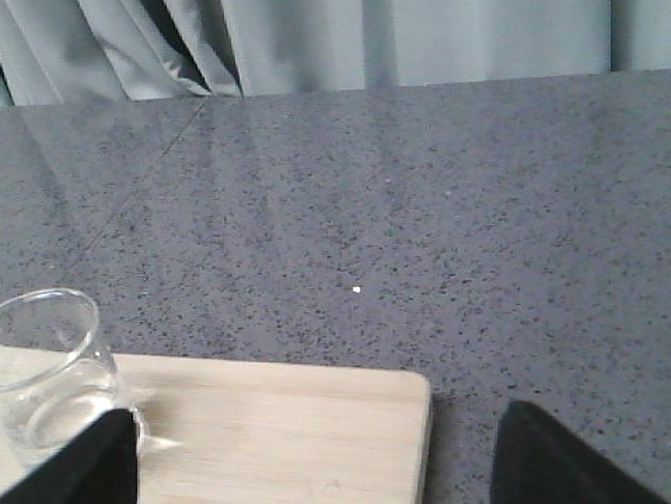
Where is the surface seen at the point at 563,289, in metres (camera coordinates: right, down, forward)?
(0.108, 0.018, 0.327)

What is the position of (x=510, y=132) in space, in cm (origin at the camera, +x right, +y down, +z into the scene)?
(11.7, -8.0, 46.6)

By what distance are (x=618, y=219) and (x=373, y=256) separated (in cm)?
13.1

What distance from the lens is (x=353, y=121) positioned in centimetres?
51.6

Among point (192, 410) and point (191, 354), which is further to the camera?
point (191, 354)

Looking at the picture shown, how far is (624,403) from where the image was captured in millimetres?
267

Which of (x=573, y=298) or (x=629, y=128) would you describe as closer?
(x=573, y=298)

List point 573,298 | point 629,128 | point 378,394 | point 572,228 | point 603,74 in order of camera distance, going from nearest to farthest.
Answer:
point 378,394
point 573,298
point 572,228
point 629,128
point 603,74

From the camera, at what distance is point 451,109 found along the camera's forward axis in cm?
50.7

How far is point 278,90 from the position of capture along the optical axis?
581 mm

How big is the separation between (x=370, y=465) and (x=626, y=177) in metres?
0.25

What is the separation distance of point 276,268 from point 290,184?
93 mm

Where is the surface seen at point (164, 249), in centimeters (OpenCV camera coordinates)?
(-10.2, -0.1, 40.7)

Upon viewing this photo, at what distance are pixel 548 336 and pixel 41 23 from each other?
49.3 cm

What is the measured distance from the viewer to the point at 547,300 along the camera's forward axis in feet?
1.06

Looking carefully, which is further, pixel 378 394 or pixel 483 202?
pixel 483 202

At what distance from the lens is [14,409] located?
0.22 meters

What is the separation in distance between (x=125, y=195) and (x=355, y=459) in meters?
0.30

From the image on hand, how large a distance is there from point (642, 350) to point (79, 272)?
0.30m

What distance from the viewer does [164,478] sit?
0.24m

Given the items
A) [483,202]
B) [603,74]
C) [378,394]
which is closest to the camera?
[378,394]

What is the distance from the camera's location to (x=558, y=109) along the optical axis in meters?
0.48

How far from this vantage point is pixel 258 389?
27.3cm
